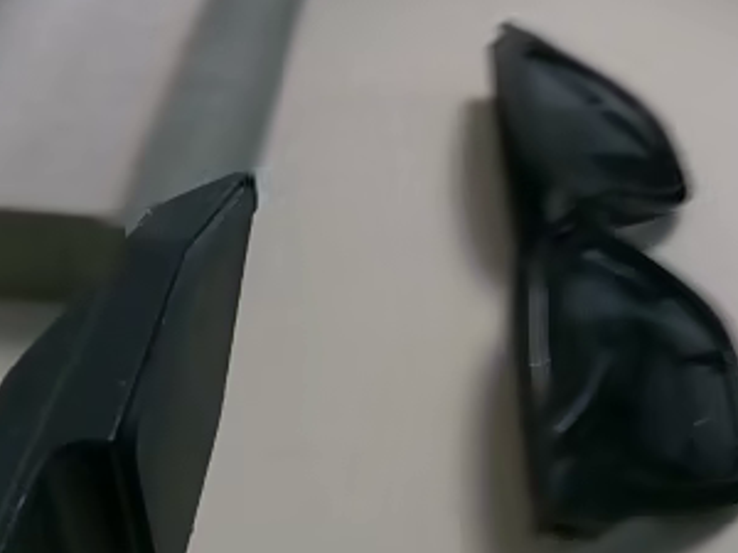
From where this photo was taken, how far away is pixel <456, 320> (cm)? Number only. 22.9
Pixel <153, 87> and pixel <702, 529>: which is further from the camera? pixel <153, 87>
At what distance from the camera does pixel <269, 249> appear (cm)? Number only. 24.2
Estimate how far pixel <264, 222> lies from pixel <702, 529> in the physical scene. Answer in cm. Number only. 12.5
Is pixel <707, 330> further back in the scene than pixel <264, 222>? Nope
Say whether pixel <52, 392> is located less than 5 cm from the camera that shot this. Nope
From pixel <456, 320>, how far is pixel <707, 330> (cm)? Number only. 5.7
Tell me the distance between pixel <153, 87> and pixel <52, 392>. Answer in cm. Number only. 21.0
